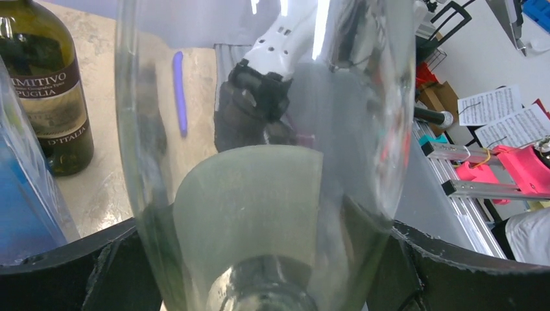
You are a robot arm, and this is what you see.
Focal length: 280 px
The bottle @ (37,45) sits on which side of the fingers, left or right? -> Left.
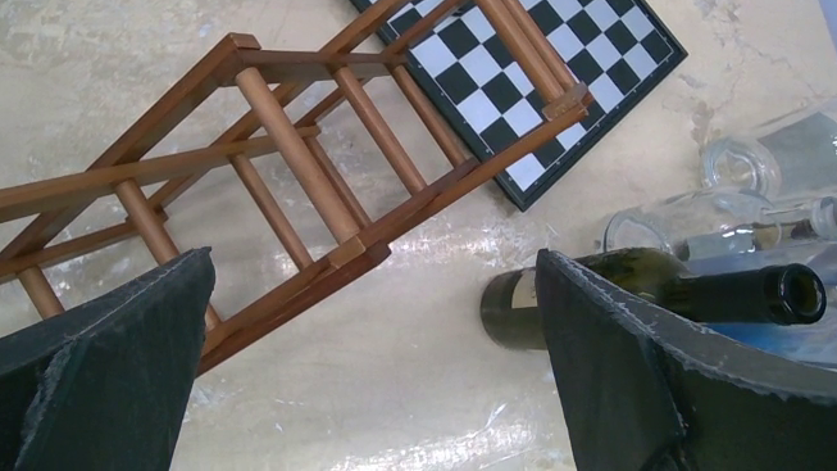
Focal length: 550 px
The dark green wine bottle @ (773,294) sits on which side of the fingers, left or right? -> Right.
